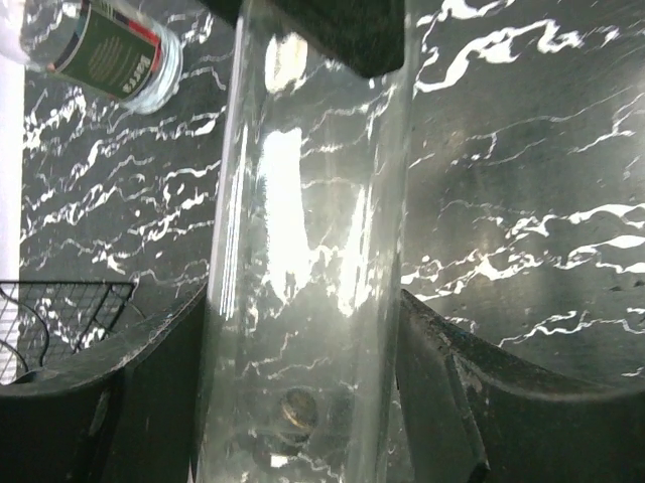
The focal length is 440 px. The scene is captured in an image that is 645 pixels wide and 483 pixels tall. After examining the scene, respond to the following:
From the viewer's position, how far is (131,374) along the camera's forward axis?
0.08m

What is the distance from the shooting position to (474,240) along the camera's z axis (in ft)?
0.92

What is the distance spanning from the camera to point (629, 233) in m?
0.24

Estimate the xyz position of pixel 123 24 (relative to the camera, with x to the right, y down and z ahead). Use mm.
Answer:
(-177, -193, 380)

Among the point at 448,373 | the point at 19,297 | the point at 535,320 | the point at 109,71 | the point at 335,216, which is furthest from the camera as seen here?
the point at 19,297

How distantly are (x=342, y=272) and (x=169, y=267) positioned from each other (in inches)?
13.46

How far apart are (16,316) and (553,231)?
25.10 inches

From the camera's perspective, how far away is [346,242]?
0.381 ft

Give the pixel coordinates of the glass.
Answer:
(310, 221)

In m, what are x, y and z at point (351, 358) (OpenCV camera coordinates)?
(0.007, 0.031, 0.115)

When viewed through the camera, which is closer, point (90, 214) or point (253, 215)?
point (253, 215)

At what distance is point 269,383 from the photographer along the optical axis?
11.4cm

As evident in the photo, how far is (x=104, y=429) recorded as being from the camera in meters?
0.07

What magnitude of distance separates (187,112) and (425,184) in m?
0.26

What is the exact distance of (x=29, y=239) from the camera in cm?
56.9

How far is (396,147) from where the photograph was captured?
4.62 inches

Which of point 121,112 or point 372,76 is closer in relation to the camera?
point 372,76

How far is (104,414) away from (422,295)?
246mm
